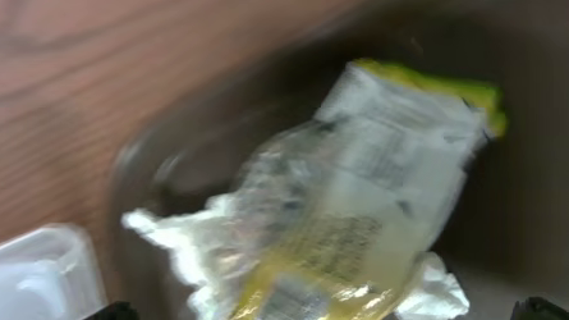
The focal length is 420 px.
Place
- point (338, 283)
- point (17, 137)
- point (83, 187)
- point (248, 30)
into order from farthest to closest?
point (17, 137) → point (83, 187) → point (248, 30) → point (338, 283)

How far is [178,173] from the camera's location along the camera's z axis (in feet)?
0.639

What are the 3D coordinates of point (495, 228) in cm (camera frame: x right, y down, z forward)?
(7.3, 2.4, 13.7)

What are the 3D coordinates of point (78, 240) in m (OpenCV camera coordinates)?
(-0.100, 0.039, 0.211)

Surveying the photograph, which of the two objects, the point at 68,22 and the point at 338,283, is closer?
the point at 338,283

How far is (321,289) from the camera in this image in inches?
4.69

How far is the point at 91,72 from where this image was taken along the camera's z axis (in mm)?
226

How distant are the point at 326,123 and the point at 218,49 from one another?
0.260ft

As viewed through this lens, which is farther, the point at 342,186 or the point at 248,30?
the point at 248,30

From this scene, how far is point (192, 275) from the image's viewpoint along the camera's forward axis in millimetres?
148

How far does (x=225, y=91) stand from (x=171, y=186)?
5.1 centimetres

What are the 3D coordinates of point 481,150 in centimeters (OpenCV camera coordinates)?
(7.0, -0.3, 14.2)

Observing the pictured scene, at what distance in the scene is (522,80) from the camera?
138 millimetres

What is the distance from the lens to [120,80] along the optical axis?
8.54 inches

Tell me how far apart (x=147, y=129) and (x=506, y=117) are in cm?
15.2

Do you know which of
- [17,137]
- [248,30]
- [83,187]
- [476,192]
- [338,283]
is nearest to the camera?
[338,283]

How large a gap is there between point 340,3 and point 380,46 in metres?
0.026

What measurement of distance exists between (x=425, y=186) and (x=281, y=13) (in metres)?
0.101

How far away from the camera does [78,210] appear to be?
0.219 metres

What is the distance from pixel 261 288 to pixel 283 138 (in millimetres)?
51

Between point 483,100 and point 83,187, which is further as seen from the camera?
point 83,187

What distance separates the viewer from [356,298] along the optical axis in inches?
4.65

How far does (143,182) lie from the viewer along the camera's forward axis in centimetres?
20.0
